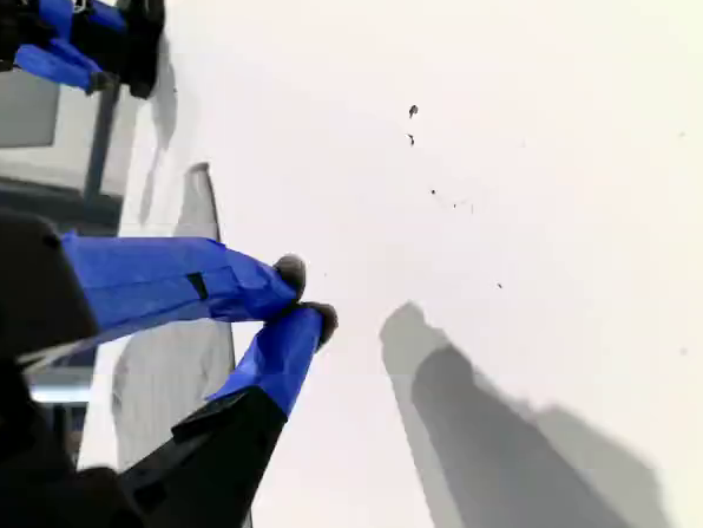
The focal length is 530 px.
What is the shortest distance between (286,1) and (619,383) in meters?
0.24

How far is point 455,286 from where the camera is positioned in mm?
134

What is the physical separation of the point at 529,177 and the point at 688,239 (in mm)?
37

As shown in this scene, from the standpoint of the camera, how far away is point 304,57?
0.24 m

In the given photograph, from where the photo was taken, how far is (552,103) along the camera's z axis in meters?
0.12

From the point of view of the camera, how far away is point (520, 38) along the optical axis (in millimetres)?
125

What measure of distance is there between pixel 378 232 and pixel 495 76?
0.190ft

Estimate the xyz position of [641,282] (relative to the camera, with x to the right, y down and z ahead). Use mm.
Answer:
(51, 3, 93)

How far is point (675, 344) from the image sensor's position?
0.09 metres

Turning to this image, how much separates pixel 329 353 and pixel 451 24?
110mm

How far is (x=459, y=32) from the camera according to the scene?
0.477 ft

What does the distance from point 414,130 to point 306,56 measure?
4.06 inches

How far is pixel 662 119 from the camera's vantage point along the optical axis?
0.307 ft

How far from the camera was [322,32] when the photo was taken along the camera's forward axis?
225 mm

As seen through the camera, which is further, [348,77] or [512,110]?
[348,77]

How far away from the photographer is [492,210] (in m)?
0.13

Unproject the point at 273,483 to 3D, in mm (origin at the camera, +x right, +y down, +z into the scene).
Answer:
(-31, 86, 210)

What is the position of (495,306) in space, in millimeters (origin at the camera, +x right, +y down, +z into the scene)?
(33, 10, 122)

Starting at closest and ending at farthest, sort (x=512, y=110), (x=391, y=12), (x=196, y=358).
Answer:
(x=512, y=110) → (x=391, y=12) → (x=196, y=358)

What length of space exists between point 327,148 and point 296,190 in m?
0.03

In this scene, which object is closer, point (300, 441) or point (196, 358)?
point (300, 441)

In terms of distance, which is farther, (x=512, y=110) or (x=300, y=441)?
(x=300, y=441)

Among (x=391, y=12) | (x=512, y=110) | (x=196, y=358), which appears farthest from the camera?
(x=196, y=358)
